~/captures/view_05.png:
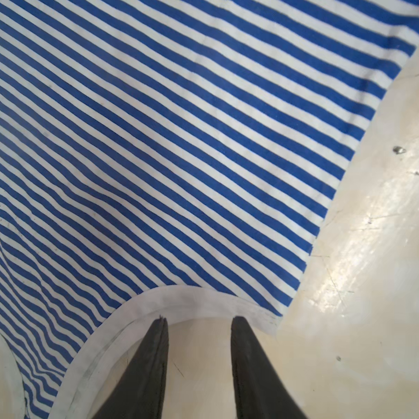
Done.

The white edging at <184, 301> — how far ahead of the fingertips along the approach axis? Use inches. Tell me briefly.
About 1.8 inches.
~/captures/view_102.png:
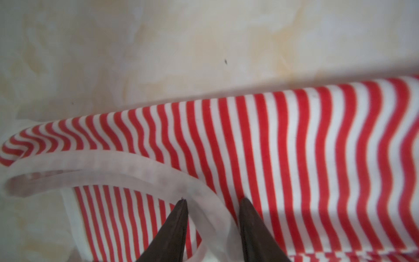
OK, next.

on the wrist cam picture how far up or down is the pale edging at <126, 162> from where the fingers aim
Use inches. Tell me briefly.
0.9 inches up in the tool frame.
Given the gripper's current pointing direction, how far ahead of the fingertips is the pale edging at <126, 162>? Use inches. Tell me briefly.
Around 0.7 inches forward.
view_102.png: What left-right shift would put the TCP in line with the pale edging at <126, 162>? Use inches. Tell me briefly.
Approximately 2.2 inches left.
